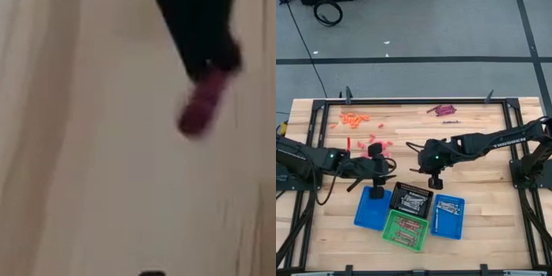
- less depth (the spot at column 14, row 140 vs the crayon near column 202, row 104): the crayon near column 202, row 104
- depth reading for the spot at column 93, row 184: 331 millimetres
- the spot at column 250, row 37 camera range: 368 millimetres
